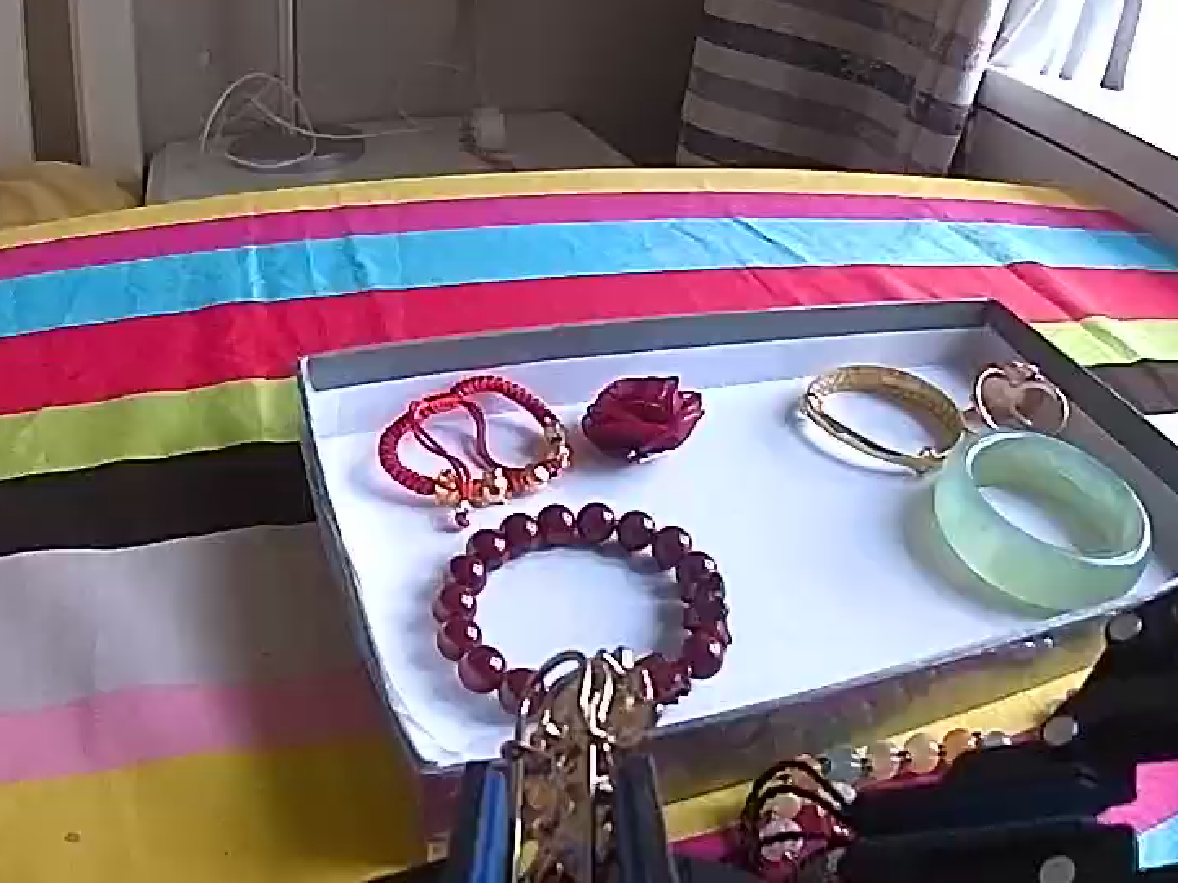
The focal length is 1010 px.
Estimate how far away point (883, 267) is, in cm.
49.1
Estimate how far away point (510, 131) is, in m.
1.084
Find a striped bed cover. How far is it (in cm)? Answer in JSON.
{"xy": [61, 766], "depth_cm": 21.8}
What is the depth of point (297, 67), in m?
0.989
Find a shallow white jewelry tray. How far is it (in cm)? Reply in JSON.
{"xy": [867, 632], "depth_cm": 27.3}
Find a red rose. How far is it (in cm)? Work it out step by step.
Location: (631, 421)
Endpoints: (584, 418), (699, 418)
Size in the image = 699 − 584 = 115 px
True size ≈ 3.7 cm
Depth = focal length × true size ÷ size in the image = 1010 × 3.7 ÷ 115 = 32.5 cm
